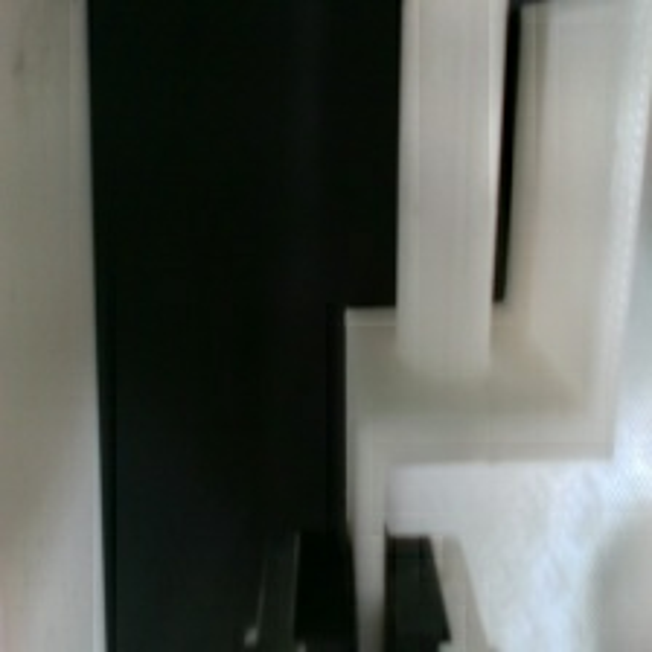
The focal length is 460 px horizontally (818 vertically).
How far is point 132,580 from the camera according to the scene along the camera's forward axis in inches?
4.49

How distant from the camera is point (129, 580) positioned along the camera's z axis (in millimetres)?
114

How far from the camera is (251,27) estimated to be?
0.269ft
